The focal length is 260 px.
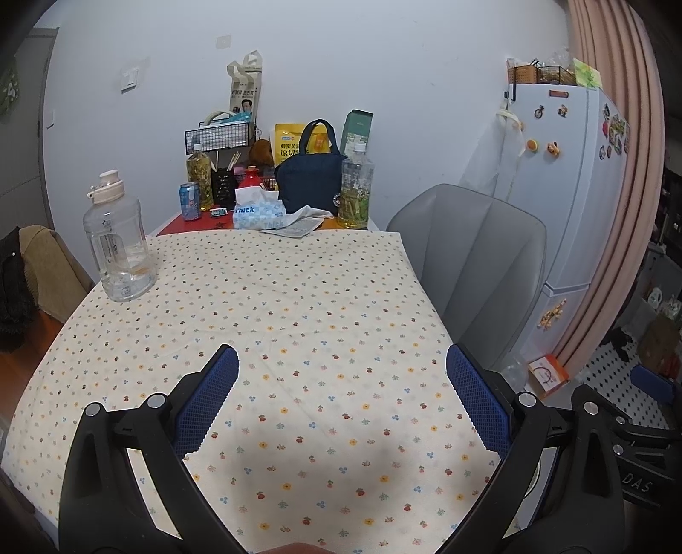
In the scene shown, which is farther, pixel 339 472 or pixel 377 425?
pixel 377 425

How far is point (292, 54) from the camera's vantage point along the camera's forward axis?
0.755 metres

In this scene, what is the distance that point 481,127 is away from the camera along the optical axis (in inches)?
38.43

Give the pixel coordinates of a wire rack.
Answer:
(219, 136)

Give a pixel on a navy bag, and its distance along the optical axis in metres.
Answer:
(308,179), 0.716 metres

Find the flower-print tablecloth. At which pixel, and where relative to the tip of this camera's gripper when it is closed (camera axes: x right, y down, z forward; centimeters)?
(277, 307), offset (-9.7, 1.9, 26.7)

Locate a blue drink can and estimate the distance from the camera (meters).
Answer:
(191,200), 0.676 meters

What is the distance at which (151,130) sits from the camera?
2.616 feet

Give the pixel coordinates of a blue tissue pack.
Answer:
(258, 212)

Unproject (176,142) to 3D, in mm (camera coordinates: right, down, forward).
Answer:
(-698, -557, 852)

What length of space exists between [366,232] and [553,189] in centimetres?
82.8

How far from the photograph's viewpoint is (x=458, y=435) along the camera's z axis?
225mm

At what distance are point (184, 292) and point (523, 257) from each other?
715 mm

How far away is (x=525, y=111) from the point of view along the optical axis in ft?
2.607

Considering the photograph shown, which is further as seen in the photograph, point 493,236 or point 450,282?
point 450,282

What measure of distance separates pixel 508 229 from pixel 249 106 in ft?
3.111

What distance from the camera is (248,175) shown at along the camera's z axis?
70.3cm

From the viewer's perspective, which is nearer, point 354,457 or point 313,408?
point 354,457

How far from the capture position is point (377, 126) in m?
0.957

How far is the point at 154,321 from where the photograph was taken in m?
0.333

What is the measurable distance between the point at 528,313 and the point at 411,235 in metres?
0.397

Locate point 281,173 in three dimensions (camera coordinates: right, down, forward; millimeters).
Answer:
(-173, -296, 725)

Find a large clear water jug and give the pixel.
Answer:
(119, 247)
